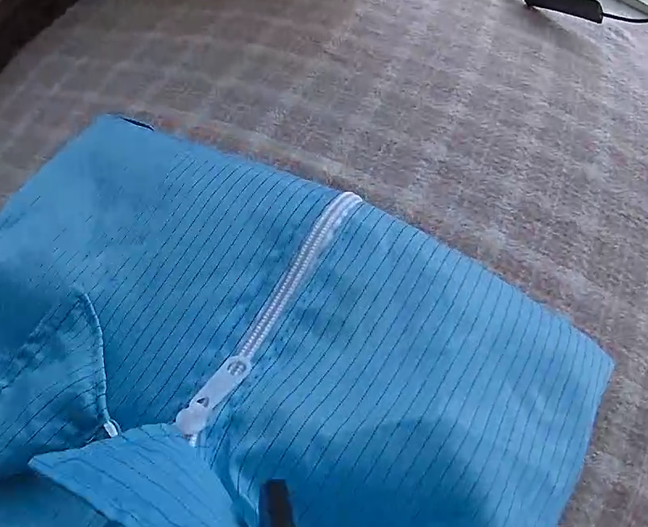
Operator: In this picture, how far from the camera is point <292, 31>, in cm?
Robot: 36.2 cm
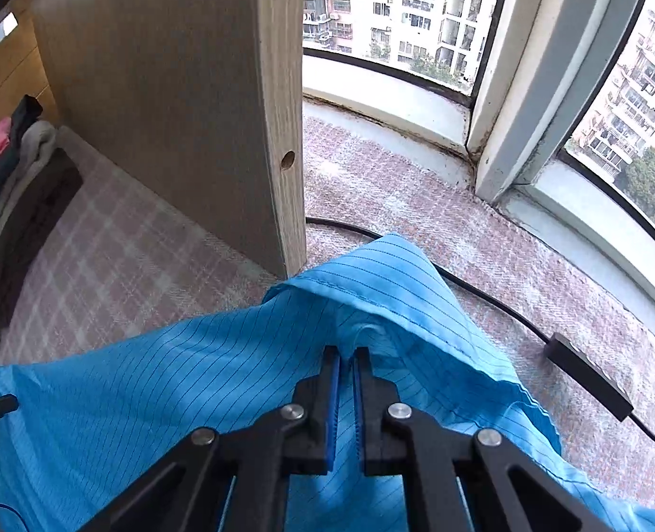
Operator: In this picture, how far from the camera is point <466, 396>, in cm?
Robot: 11.2 cm
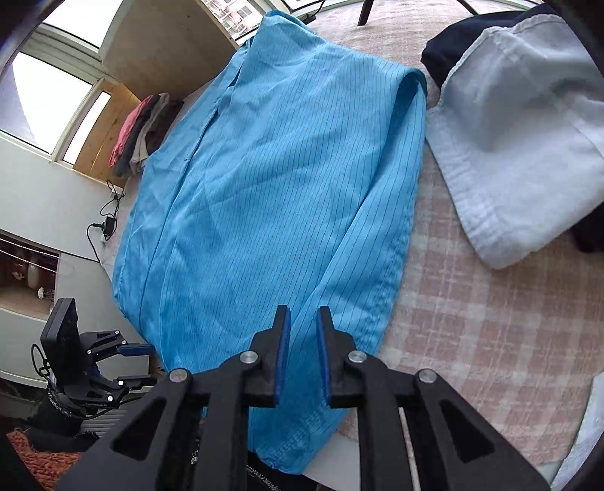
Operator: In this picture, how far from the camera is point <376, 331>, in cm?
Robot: 12.7 cm
